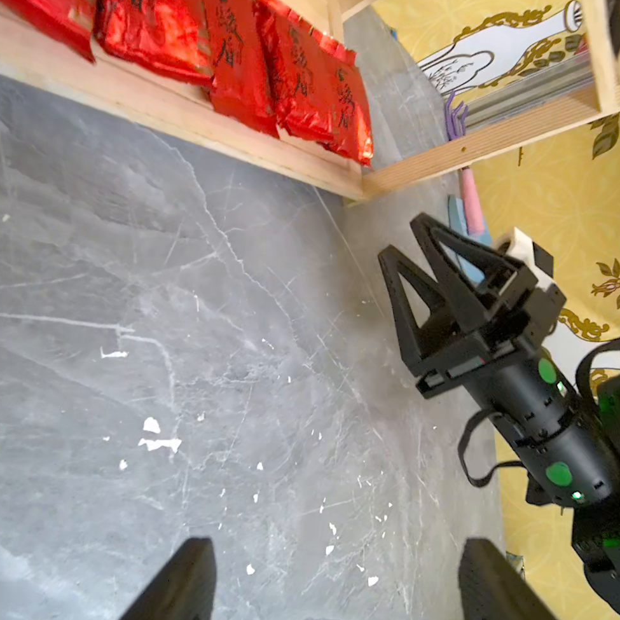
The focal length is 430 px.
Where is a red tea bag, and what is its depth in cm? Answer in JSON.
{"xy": [151, 32], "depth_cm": 20.2}
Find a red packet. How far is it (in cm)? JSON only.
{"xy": [240, 95], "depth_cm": 24.9}
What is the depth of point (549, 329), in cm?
25.4
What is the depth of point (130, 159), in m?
0.229
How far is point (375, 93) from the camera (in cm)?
49.0
